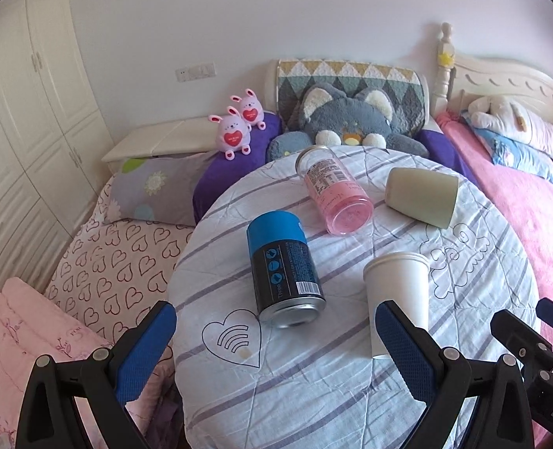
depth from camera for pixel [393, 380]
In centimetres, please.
Close to 18.1 cm.
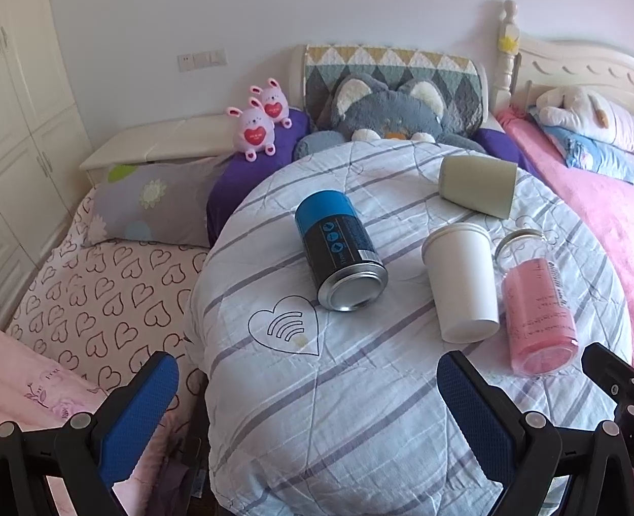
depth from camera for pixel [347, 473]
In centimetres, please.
Close to 19.5 cm.
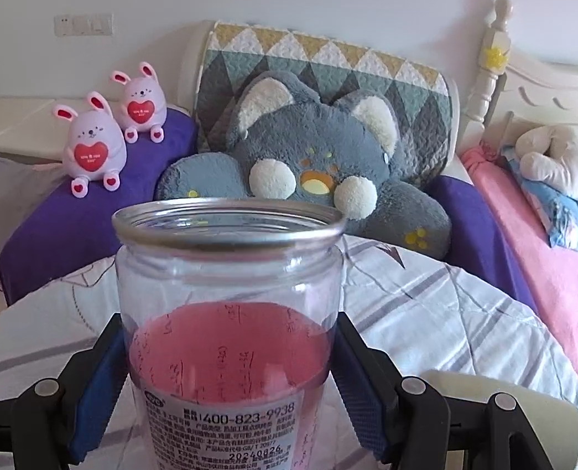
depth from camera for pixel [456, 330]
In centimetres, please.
Close to 24.4 cm.
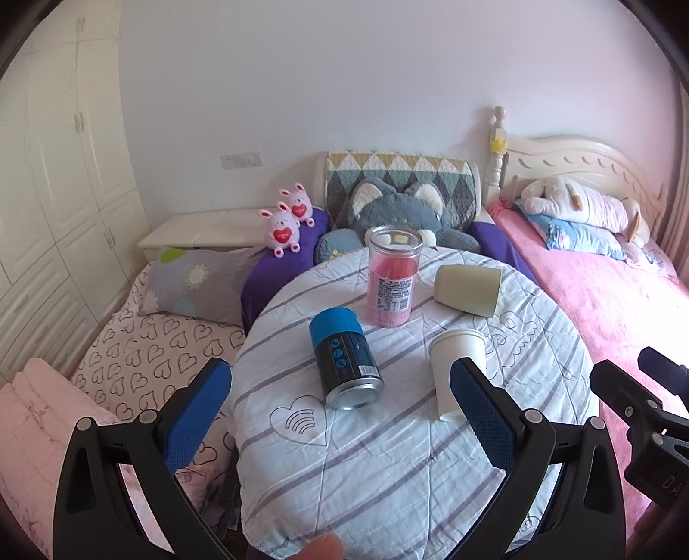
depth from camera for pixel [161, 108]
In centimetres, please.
Close to 111.8 cm.
